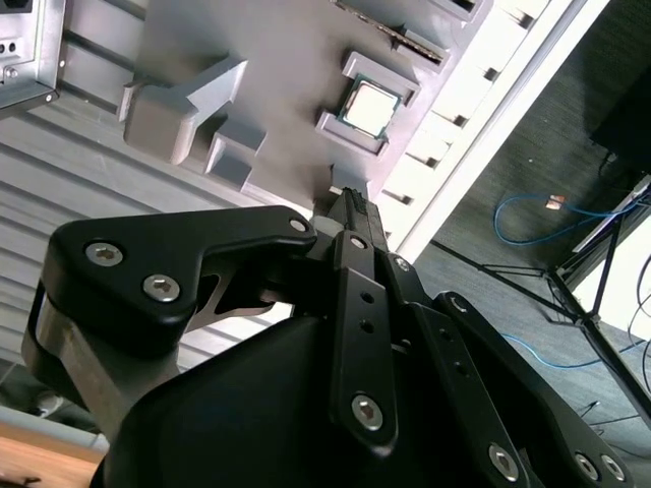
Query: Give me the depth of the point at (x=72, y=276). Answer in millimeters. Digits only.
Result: 70
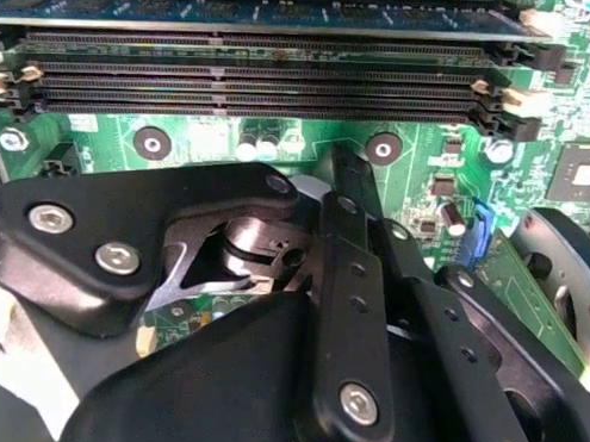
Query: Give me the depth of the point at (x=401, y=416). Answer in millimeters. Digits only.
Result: 75
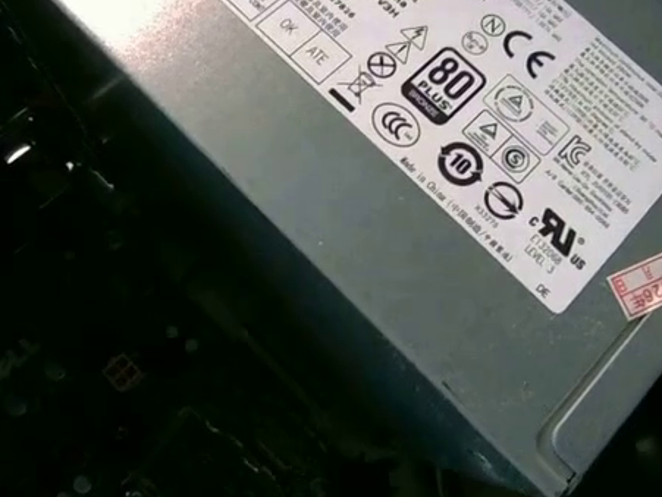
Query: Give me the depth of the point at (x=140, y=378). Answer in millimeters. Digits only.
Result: 203
